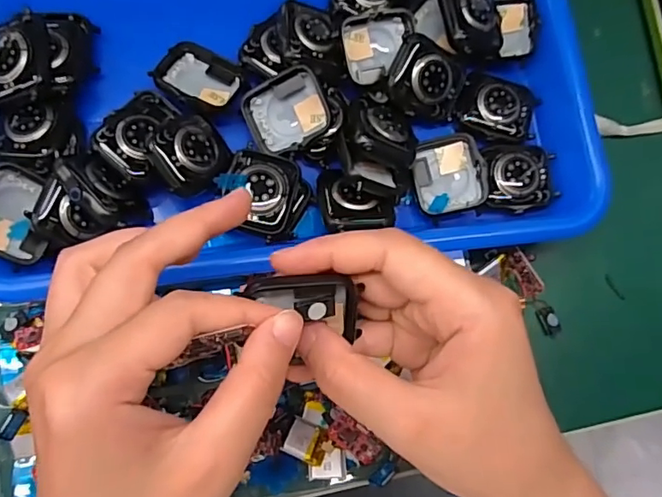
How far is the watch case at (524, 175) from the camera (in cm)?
29.1
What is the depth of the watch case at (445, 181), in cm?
28.8
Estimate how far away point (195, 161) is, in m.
0.258
